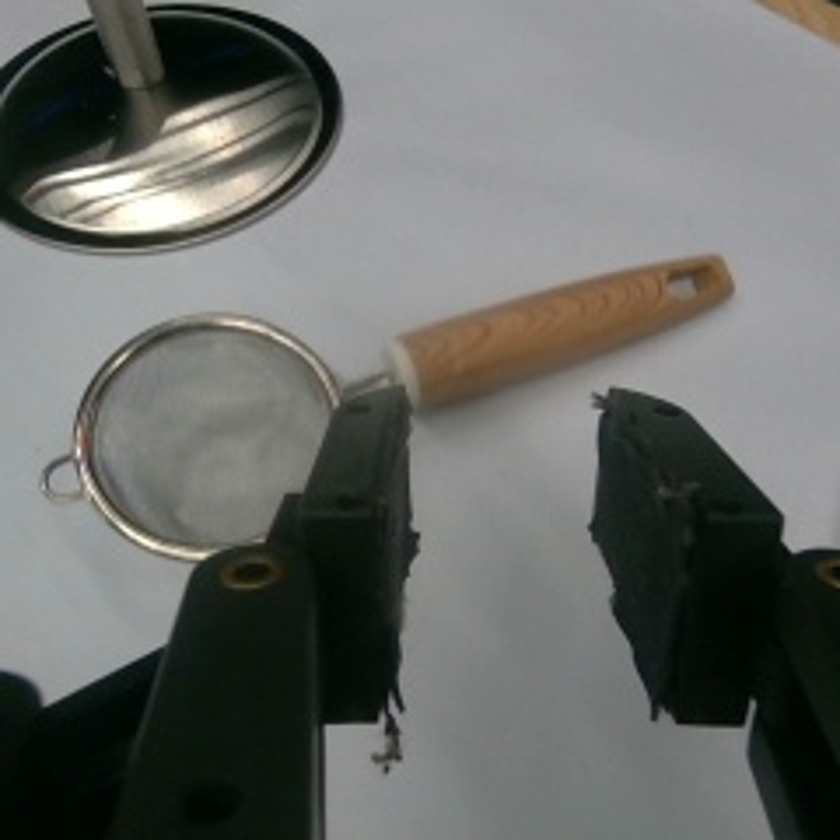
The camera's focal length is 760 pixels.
The wooden handle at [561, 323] never gets reached by a sideways scan starting at the image centre if the scan goes which way, left or right?
[A] left
[B] right

[A] left

If this photo were flipped top to bottom, which half would the wooden handle appear in, right or left?
[A] left
[B] right

[B] right

